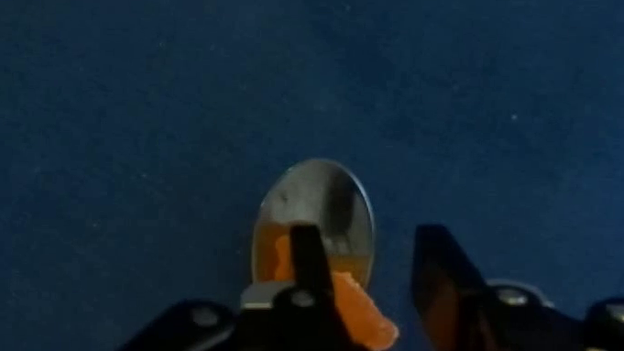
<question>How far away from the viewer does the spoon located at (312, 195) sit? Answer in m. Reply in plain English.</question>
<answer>Looks like 0.189 meters.</answer>
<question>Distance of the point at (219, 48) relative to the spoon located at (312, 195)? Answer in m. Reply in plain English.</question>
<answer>Around 0.050 meters, point to point.</answer>
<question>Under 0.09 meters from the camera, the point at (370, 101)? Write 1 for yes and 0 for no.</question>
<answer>0</answer>
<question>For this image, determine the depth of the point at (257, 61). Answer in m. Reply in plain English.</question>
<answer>It's roughly 0.193 meters from the lens.</answer>
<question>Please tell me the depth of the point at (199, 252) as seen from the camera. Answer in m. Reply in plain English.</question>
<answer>Depth: 0.188 meters.</answer>
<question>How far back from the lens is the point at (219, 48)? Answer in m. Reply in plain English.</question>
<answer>0.193 meters from the camera.</answer>
